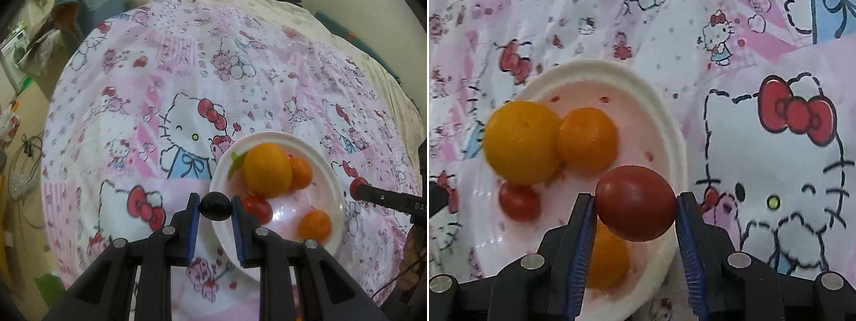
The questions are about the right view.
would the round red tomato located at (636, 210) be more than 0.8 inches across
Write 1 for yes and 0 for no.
1
